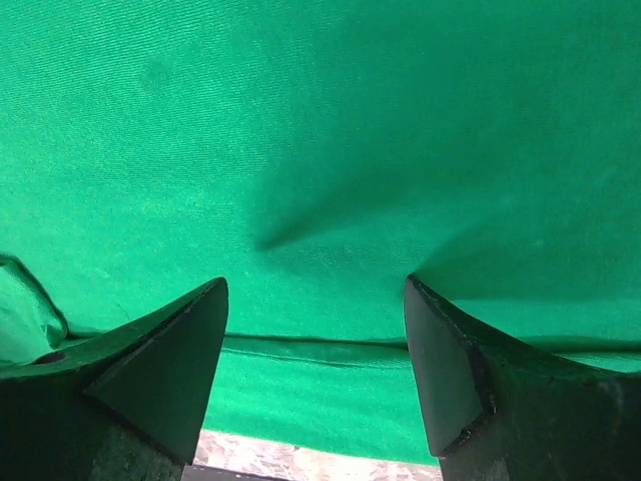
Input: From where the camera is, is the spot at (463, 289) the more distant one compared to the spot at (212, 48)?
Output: yes
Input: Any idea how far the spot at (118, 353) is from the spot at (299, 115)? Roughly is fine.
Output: 8 centimetres
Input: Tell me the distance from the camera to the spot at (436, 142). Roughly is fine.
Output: 11 centimetres
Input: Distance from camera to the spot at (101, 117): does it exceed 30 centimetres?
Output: no
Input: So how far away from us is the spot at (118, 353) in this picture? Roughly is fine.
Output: 8 centimetres
